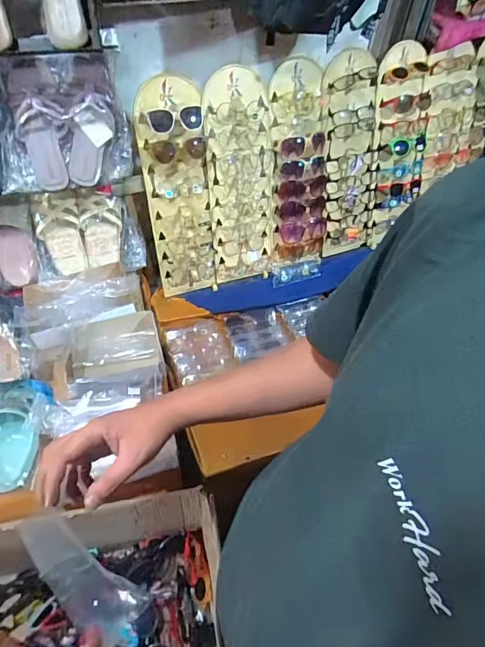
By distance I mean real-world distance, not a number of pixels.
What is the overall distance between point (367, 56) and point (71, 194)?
808mm

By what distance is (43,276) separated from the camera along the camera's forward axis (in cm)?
98.7

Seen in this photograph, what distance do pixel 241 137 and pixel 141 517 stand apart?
2.844ft

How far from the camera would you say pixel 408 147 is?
1154 mm

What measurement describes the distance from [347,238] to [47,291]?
842mm

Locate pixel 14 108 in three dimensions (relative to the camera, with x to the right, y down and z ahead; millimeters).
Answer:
(-431, -405, 755)

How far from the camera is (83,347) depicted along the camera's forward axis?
86.9 centimetres

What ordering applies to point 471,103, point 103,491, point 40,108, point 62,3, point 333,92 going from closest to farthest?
point 103,491
point 62,3
point 40,108
point 333,92
point 471,103

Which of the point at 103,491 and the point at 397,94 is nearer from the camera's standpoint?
the point at 103,491

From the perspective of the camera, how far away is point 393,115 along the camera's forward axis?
1.099 m

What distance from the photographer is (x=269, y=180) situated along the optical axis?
3.462ft

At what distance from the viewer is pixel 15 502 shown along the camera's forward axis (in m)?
0.737

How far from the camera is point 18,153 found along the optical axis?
0.788 m

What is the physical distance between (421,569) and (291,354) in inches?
12.28

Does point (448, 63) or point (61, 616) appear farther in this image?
point (448, 63)

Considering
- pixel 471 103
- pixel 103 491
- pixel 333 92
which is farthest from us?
pixel 471 103

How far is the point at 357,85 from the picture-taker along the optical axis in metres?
1.036

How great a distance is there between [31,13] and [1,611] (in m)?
1.200

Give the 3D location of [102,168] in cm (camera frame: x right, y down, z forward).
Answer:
(-29.1, -32.2, 83.5)

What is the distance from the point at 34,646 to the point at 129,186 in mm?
953

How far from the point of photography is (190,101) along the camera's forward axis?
0.908 meters

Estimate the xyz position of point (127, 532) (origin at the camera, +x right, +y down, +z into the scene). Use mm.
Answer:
(-235, 426, 833)

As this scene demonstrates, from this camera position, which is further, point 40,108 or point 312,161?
point 312,161
